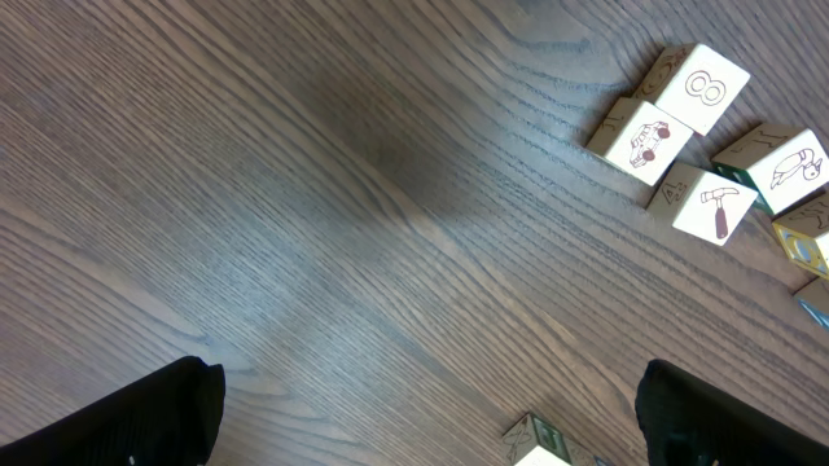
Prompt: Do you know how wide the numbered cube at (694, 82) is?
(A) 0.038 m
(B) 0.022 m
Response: (A) 0.038 m

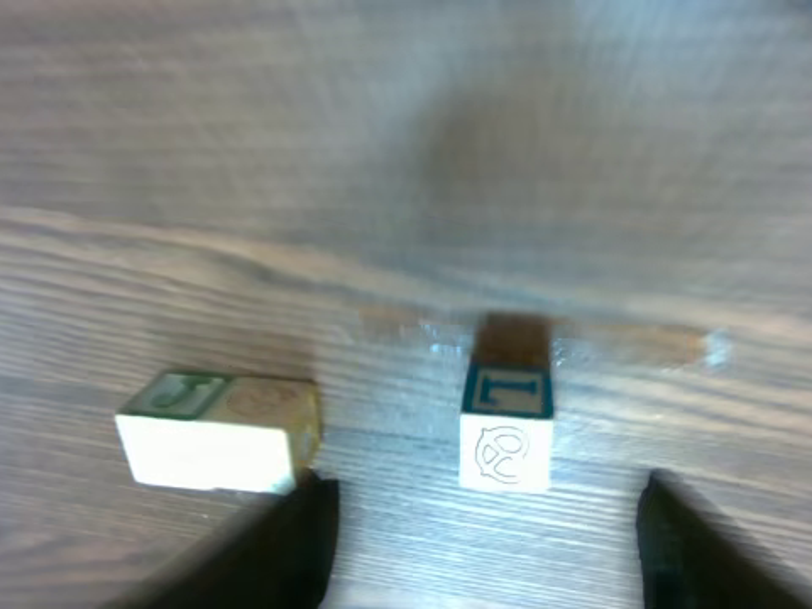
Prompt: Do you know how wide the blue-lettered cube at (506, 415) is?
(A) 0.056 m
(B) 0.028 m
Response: (B) 0.028 m

